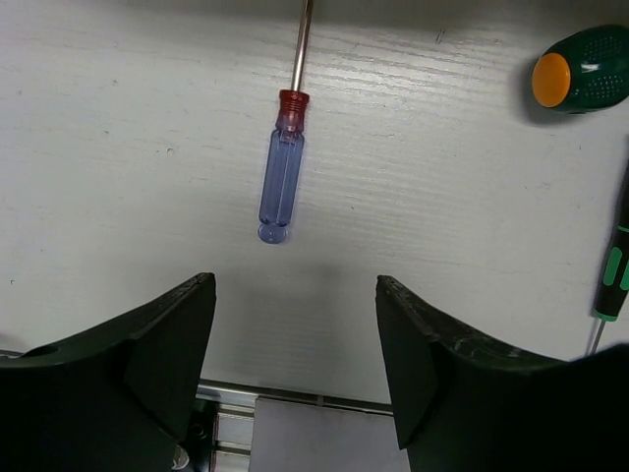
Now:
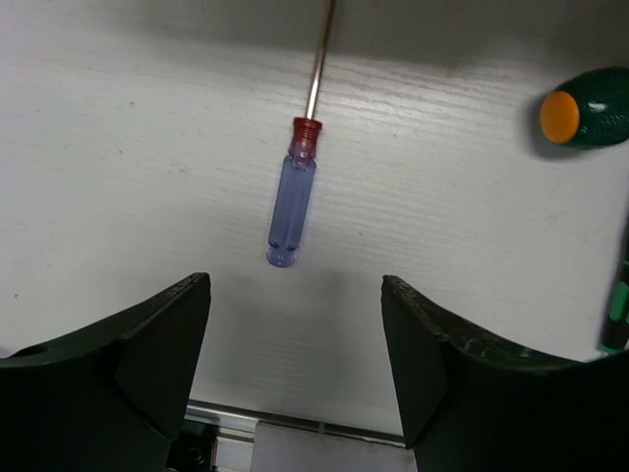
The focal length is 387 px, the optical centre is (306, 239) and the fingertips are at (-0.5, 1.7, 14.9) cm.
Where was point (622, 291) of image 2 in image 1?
[616, 256]
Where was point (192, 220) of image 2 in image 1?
[182, 200]
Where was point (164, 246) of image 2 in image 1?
[155, 227]
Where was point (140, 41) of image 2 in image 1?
[119, 16]
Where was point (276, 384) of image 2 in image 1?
[274, 362]
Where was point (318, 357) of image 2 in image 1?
[315, 333]
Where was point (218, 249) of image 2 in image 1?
[210, 228]
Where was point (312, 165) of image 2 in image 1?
[300, 139]
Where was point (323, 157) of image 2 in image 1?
[312, 131]
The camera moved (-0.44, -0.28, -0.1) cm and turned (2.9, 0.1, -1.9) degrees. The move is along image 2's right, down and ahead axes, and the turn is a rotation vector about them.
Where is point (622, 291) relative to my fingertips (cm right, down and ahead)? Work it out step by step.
Match in image 1: (616, 256)
Lens distortion: small
Corrected for the turn = (616, 256) rotated by (-2.9, -0.1, 1.9) degrees = (615, 286)
Disparity in x = 615 - 622 = -7 px, too small to triangulate
Estimated depth ≈ 19.5 cm
Right of the camera ≈ 16.1 cm
Down from the camera ≈ 2.6 cm
From the fingertips = (right, down, depth) - fingertips = (16.1, 2.6, 19.5) - (-0.5, 1.7, 14.9) = (16.6, 0.9, 4.6) cm
Is that point where the fingertips would close? no
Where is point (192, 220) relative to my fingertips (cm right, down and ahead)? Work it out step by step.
Match in image 1: (182, 200)
Lens distortion: small
Corrected for the turn = (182, 200) rotated by (-2.9, -0.1, 1.9) degrees = (183, 216)
Disparity in x = 183 - 192 = -9 px, too small to triangulate
Estimated depth ≈ 20.6 cm
Right of the camera = (x - centre x) · depth / focal length = (192 - 306) · 20.6 / 387 = -6.1 cm
Down from the camera = (y - centre y) · depth / focal length = (220 - 239) · 20.6 / 387 = -1.0 cm
From the fingertips = (right, down, depth) - fingertips = (-6.1, -1.0, 20.6) - (-0.5, 1.7, 14.9) = (-5.6, -2.7, 5.7) cm
Is that point where the fingertips would close? no
